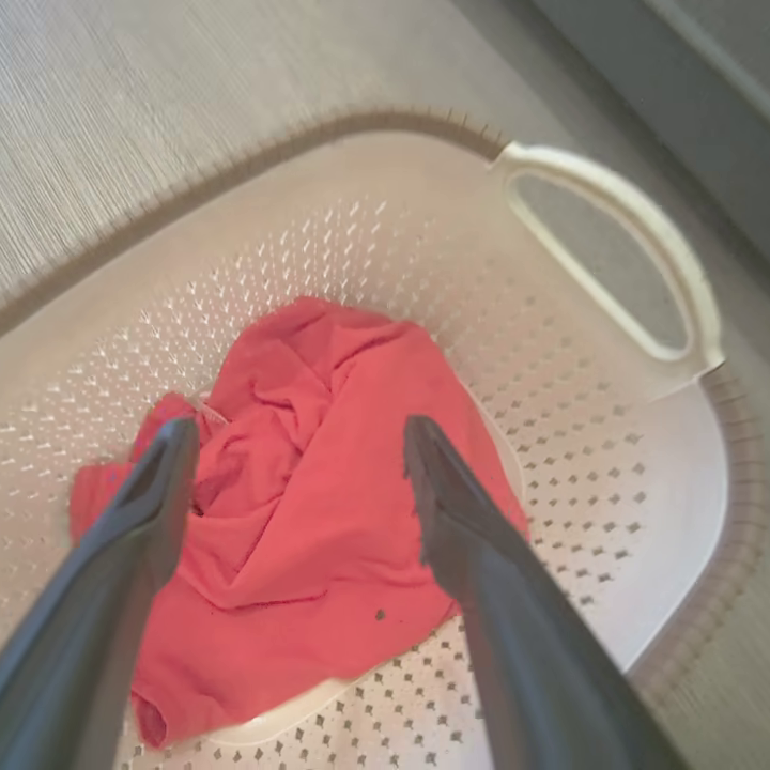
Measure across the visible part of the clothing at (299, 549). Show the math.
Real size ≈ 17.9 cm
Edge pixels: (222, 365), (354, 678)
Size in pixels = √((354 - 222)² + (678 - 365)²) = 340 px
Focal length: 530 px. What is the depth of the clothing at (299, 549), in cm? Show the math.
Depth = focal length × real size / size in pixels = 530 × 17.9 / 340 = 27.9 cm
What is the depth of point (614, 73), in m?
0.344
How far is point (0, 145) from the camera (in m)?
0.385
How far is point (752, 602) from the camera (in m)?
0.315
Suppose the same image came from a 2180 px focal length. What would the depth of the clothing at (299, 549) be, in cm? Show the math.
Depth = focal length × real size / size in pixels = 2180 × 17.9 / 340 = 114.8 cm
